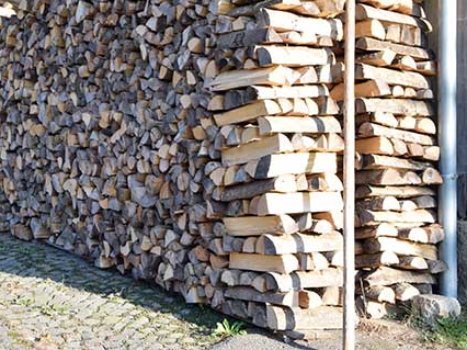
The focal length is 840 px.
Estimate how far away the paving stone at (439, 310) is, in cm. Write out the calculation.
Opposite edges: (411, 310), (461, 306)
Physical size ~ 33.6 cm
Apparent size = sqrt((461 - 411)**2 + (310 - 306)**2) = 50 px
Distance = focal length * physical size / apparent size = 840 * 33.6 / 50 = 564.5 cm
